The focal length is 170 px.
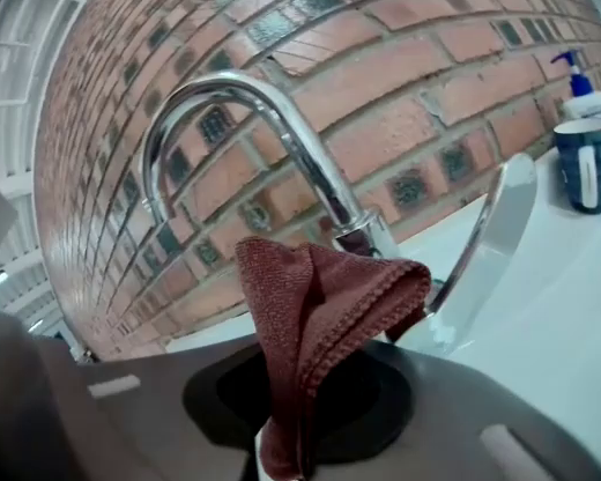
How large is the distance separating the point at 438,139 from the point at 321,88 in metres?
0.131

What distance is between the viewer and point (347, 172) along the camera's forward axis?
0.554 feet

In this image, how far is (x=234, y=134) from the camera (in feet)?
0.580

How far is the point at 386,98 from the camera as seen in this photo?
0.135 meters

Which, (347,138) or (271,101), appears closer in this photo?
(271,101)

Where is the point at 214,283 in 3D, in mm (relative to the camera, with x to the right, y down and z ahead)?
(-136, 68, 255)

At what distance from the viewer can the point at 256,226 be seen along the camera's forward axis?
0.209 metres

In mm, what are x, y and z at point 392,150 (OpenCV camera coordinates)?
(91, -91, 152)

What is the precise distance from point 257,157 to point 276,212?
0.065 meters

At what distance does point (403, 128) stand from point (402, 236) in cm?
11.4

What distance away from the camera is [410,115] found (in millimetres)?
135

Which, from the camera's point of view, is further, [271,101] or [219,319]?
[219,319]

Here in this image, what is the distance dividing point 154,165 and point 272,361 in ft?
0.529

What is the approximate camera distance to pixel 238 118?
0.169 meters

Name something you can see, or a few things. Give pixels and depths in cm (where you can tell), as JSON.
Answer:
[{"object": "faucet", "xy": [291, 137], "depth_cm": 9.9}, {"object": "cloth", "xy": [326, 309]}]

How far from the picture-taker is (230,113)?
0.553 ft

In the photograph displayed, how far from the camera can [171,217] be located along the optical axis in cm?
13.0

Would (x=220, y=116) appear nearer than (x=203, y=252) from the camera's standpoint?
Yes
